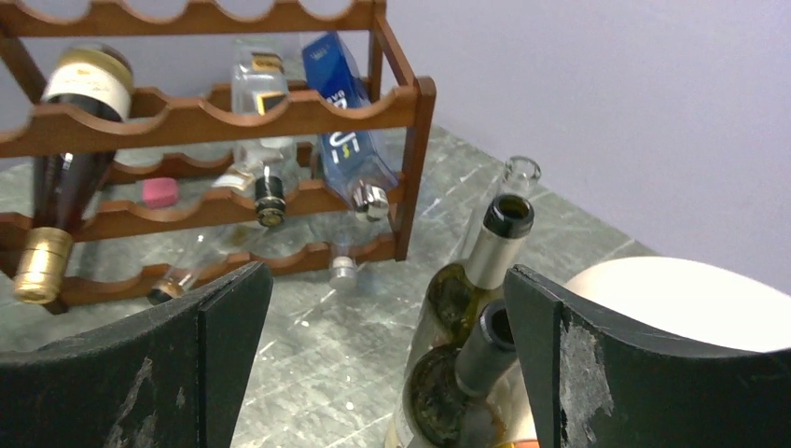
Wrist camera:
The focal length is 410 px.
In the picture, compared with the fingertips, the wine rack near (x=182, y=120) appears higher.
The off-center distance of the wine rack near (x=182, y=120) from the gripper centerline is 0.18 m left.
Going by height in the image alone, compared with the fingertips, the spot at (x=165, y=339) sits lower.
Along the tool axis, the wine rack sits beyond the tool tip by 0.20 m.
